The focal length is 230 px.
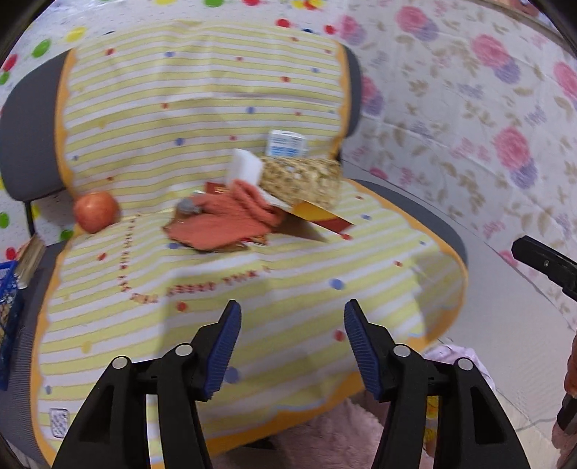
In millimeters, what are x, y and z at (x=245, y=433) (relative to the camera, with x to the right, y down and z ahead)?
(-33, 146, 119)

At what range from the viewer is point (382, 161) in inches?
26.68

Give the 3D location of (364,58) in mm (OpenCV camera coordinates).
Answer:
(246, -589, 566)

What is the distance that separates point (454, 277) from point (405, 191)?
0.452m

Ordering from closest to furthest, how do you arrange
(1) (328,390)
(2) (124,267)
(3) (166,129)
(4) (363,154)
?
1. (1) (328,390)
2. (2) (124,267)
3. (3) (166,129)
4. (4) (363,154)

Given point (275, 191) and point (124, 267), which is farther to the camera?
point (275, 191)

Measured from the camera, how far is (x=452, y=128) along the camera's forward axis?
455 mm

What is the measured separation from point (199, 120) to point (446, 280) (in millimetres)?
444

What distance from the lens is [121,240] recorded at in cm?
25.8

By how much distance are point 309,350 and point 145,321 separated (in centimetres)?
14.3

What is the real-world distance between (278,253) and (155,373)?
20.1cm

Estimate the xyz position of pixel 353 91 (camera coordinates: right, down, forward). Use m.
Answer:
(0.146, -0.330, 0.440)

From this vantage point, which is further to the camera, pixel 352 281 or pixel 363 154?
pixel 363 154

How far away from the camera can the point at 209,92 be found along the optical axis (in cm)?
31.0

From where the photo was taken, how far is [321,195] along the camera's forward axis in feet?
1.049

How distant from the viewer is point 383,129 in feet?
2.068

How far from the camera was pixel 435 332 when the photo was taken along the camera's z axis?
8.48 inches

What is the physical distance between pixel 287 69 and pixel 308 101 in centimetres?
8.0

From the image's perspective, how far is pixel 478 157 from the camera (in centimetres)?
42.3

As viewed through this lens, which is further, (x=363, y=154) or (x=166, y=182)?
(x=363, y=154)

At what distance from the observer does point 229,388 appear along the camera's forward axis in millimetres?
137

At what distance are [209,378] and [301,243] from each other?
0.744 feet

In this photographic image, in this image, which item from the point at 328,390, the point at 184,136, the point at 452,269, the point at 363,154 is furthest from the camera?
the point at 363,154
